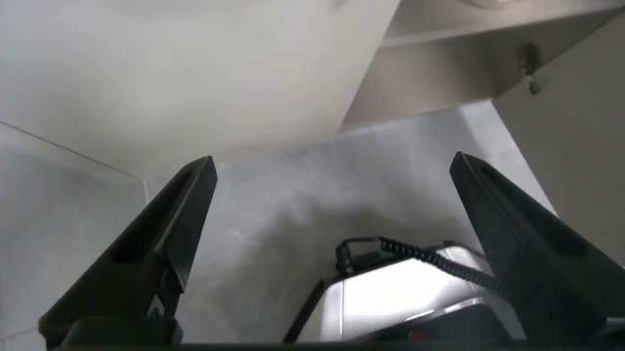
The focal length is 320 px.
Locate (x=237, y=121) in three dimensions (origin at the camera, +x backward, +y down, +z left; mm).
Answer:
(-473, -88, 107)

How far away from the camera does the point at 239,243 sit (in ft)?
2.425

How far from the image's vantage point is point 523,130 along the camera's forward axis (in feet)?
2.154

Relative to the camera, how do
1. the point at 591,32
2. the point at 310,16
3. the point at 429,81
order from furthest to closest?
1. the point at 429,81
2. the point at 591,32
3. the point at 310,16

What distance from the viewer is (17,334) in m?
0.336

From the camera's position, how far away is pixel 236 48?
0.303 metres

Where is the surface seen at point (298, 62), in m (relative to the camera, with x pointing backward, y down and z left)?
(-0.357, -0.132, 0.013)

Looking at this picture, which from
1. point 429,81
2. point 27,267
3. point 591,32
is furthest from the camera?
point 429,81

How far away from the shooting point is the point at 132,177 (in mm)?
619

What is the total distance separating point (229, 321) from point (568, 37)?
0.847m

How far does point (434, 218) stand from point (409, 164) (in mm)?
152

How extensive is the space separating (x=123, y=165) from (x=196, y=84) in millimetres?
281

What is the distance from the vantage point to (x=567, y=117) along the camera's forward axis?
55.8 centimetres

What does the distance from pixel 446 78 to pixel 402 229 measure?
37.1 cm

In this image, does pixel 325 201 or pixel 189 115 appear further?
pixel 325 201

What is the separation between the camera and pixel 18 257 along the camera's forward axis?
352mm

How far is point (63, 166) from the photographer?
17.91 inches

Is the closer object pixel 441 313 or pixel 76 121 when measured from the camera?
pixel 76 121

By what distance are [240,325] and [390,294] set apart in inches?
15.09

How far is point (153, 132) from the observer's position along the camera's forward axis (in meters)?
0.438

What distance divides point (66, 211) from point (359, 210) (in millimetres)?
575

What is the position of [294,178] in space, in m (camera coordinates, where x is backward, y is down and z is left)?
(-0.773, -0.004, 0.038)
